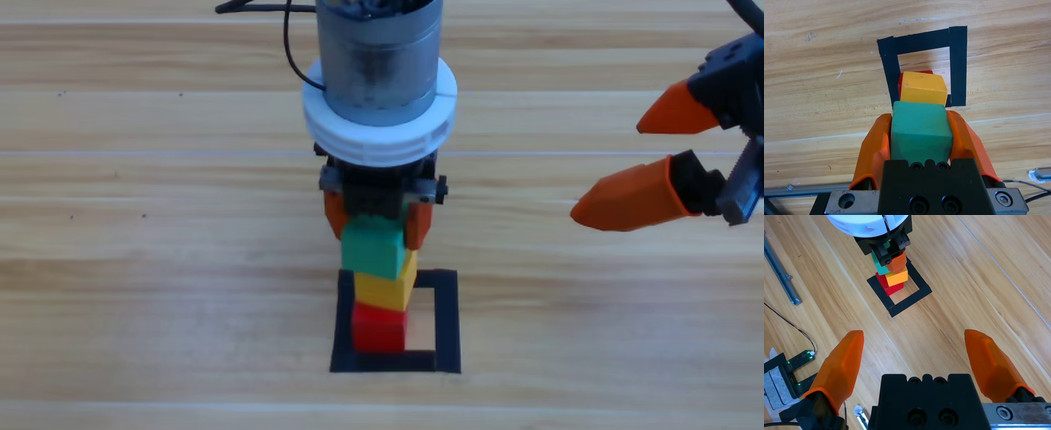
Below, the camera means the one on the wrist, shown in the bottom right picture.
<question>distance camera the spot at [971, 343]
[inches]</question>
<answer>5.2 inches.</answer>
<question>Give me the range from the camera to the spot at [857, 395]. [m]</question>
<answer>0.343 meters.</answer>
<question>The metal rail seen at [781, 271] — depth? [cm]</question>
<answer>37.5 centimeters.</answer>
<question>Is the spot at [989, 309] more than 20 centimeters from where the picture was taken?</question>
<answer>Yes.</answer>
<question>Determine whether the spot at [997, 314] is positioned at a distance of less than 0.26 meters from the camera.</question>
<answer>No.</answer>
